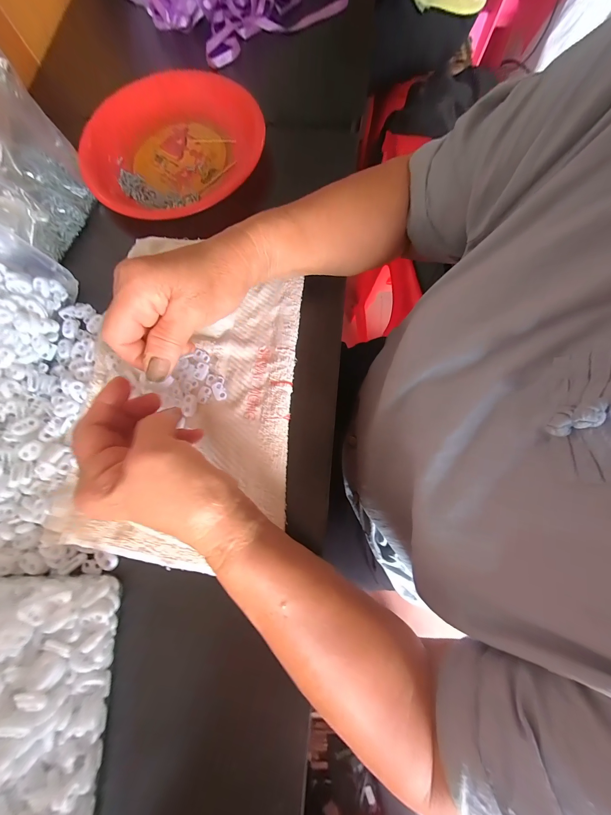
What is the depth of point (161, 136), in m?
0.326
